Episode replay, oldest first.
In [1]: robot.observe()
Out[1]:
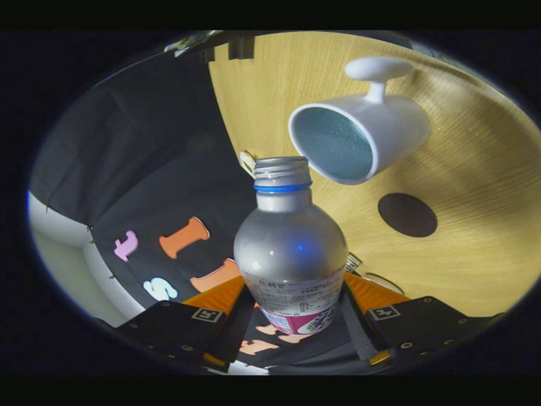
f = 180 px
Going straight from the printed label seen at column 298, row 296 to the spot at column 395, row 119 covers 12.4 cm.
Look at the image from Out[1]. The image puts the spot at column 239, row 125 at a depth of 44.7 cm.
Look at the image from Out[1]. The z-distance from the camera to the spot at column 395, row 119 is 7.5 cm.
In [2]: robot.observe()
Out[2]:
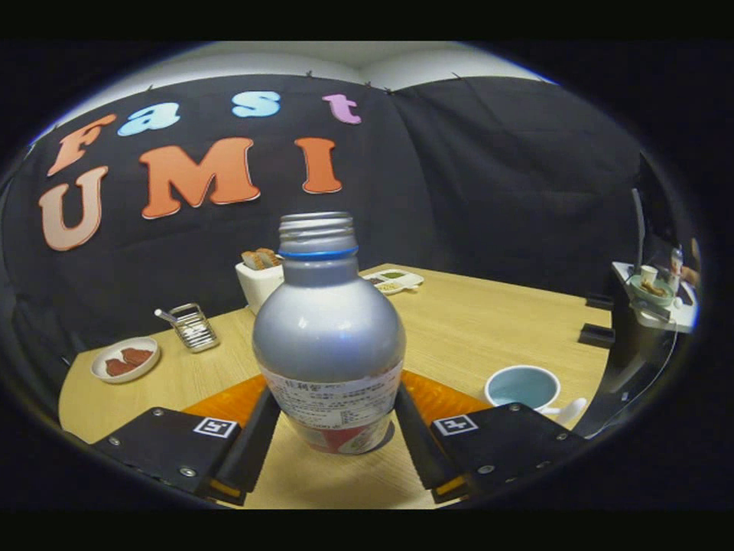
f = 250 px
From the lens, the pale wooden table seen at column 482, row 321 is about 43.8 cm away.
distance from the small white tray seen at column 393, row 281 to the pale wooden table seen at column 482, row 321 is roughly 29.5 cm
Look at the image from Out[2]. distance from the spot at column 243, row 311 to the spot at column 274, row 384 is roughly 59.8 cm
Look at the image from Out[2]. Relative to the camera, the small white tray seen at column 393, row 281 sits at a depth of 67.8 cm.
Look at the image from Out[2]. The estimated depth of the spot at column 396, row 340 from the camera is 9.2 cm.
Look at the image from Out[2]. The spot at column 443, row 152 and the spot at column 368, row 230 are 45.1 cm apart.
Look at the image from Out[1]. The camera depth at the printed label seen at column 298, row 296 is 8.5 cm.
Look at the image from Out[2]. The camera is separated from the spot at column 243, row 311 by 60.6 cm.
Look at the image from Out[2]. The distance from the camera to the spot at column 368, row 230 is 88.6 cm.
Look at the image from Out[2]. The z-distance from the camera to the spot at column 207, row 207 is 55.3 cm.
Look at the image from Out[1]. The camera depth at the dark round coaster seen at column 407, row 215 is 18.5 cm.
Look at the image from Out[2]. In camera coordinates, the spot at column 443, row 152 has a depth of 79.4 cm.
